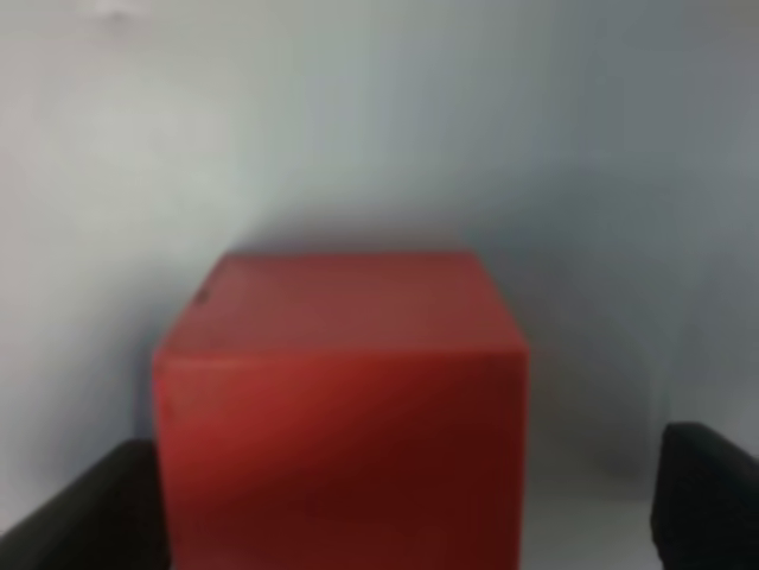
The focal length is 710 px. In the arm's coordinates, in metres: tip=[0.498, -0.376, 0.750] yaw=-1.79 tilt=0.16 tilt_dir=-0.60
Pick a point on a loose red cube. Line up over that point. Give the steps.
Loose red cube: at (339, 405)
Spot straight below the gripper: (404, 472)
Error right in the picture ≈ -0.011 m
Error up in the picture ≈ 0.024 m
Picture right, in the arm's axes = (cos(yaw), sin(yaw)) = (cos(-1.79), sin(-1.79)) = (-0.217, -0.976)
Picture up, in the arm's axes = (-sin(yaw), cos(yaw)) = (0.976, -0.217)
Move = error right × picture right + error up × picture up = -0.011 × (-0.217, -0.976) + 0.024 × (0.976, -0.217) = (0.026, 0.006) m
Target = tip + move = (0.498, -0.376) + (0.026, 0.006) = (0.524, -0.370) m
Length of the move = √(0.026² + 0.006²) = 0.027 m
Lined up before moving (within 0.02 m)? 0.027 ≥ 0.02, so no
